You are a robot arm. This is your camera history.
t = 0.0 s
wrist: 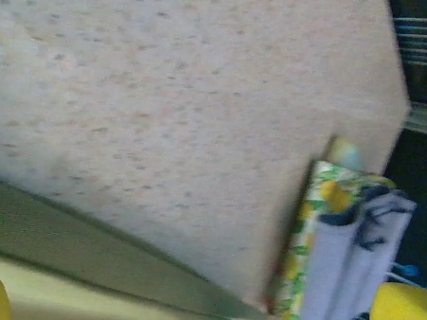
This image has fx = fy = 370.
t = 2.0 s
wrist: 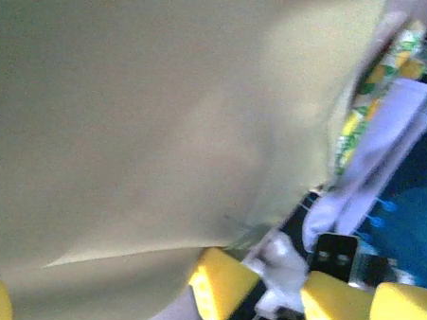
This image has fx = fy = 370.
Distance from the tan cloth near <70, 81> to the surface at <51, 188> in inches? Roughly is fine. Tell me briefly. That's roughly 1 inch.
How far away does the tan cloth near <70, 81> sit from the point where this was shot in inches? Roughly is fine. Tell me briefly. Roughly 3 inches from the viewpoint.
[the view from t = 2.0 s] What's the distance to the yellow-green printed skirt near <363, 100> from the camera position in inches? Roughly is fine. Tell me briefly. About 15 inches.
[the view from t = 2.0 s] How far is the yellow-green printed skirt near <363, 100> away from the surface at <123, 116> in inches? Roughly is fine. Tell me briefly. Around 14 inches, point to point.
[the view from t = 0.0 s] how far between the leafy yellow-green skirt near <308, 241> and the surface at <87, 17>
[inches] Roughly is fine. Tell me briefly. Roughly 11 inches.
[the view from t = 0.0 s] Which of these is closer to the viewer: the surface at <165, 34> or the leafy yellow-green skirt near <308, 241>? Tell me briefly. The surface at <165, 34> is closest.
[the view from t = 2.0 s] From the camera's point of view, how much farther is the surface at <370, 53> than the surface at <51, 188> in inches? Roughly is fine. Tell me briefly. 11 inches farther.
